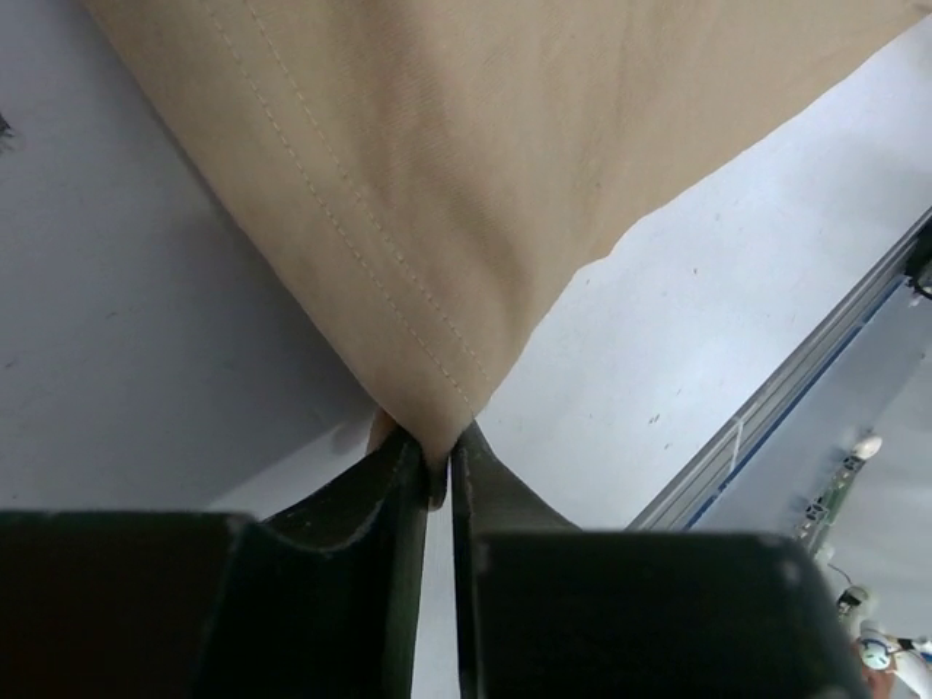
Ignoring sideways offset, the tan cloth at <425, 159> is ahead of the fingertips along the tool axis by 34 mm.
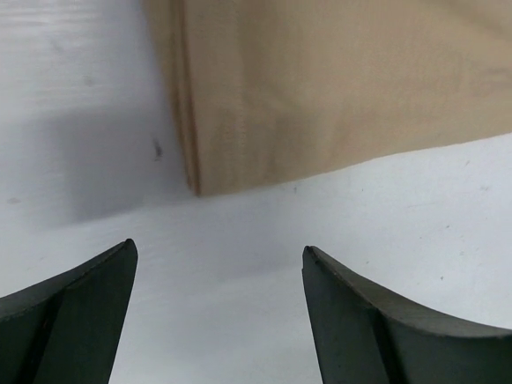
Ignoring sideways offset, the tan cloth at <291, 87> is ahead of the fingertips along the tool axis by 63 mm.
